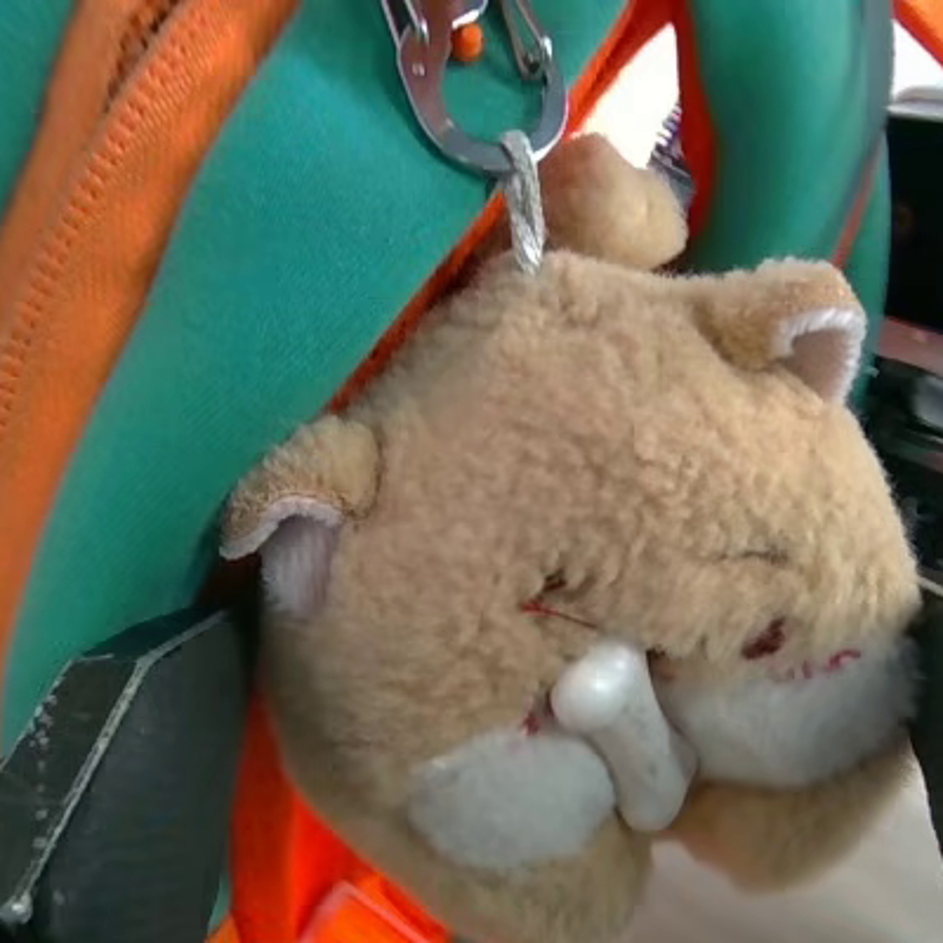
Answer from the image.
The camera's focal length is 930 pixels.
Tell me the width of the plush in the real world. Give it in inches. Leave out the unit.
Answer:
2.9
